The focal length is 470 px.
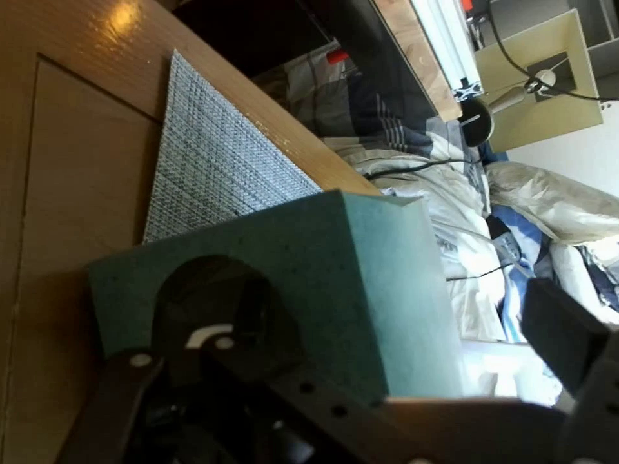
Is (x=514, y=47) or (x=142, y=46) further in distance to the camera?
(x=514, y=47)

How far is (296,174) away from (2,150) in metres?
0.233

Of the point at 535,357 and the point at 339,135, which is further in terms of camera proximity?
the point at 339,135

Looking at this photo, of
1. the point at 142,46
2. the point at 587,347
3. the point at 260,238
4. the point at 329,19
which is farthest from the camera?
the point at 329,19

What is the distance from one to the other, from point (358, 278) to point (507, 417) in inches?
2.39

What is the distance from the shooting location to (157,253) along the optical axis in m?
0.173

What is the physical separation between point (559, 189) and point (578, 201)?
5.6 cm

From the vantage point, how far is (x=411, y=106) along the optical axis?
67.8 cm

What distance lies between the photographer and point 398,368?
150 millimetres

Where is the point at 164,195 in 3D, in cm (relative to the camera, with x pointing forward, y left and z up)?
(24.0, 7.3, 1.8)

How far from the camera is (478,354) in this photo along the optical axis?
0.515 m

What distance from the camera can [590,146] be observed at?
195.7 centimetres

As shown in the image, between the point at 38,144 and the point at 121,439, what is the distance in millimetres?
147

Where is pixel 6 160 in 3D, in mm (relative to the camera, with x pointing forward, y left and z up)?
(175, 112, 27)

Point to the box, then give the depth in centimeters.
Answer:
(305, 251), 14.9 centimeters

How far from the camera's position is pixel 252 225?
0.515 ft

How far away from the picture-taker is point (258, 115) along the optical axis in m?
0.350

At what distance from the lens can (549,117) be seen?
1.431 meters
